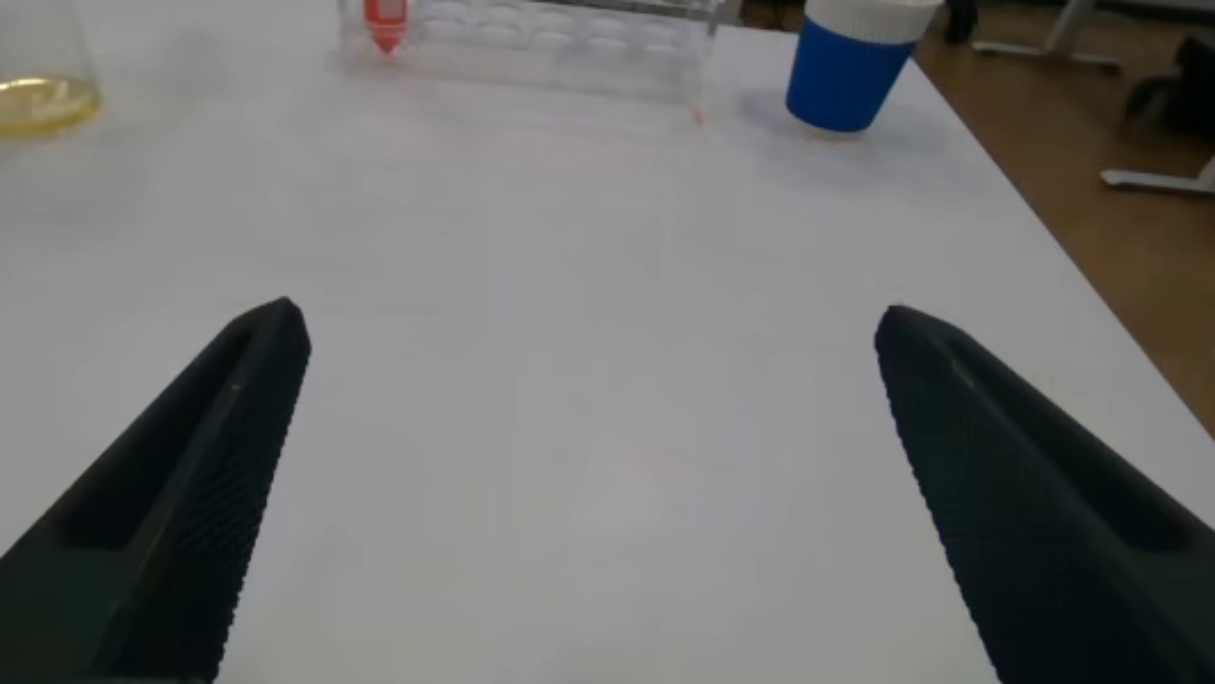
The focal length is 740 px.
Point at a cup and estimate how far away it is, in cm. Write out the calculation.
Position in the image: (869, 21)
Endpoints: (800, 36), (908, 58)
Apparent size = sqrt((908 - 800)**2 + (58 - 36)**2) = 110 px
Actual size ~ 6.7 cm
Depth = focal length * actual size / apparent size = 740 * 6.7 / 110 = 45.1 cm
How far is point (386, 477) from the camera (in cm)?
26.9
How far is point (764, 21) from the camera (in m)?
2.734
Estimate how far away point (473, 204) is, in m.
0.403
